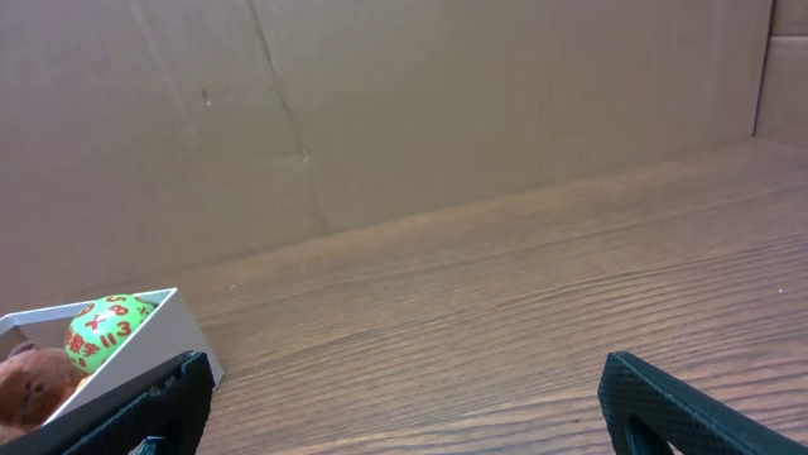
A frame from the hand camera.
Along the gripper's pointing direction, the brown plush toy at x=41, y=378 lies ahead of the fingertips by 0.163 meters.
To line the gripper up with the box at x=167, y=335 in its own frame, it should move 0.194 meters to the left and 0.151 meters down.
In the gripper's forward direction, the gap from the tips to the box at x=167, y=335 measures 0.196 meters.
